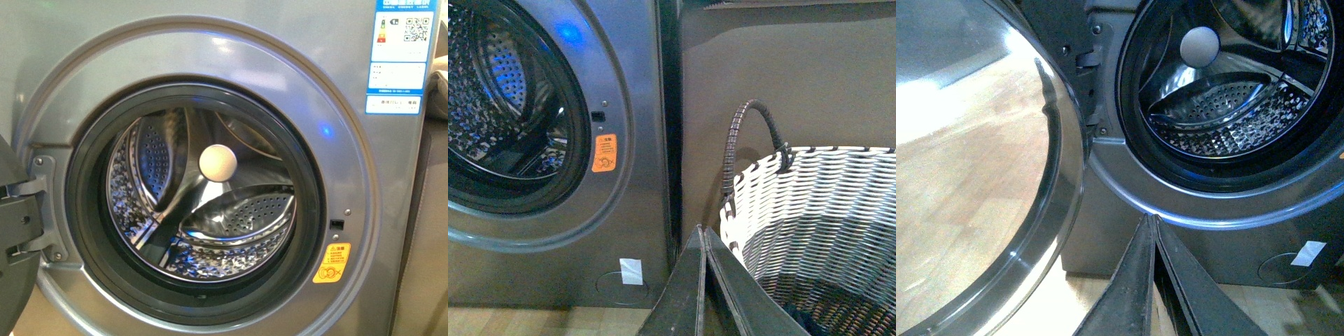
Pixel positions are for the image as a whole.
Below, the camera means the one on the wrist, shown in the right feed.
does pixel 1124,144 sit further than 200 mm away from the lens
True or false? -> True
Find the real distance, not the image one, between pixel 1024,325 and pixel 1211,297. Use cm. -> 63.3 cm
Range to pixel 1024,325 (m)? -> 0.581 m
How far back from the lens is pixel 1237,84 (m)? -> 0.613 m
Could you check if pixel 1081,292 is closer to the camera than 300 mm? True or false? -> False
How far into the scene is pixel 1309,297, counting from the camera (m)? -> 0.637 m
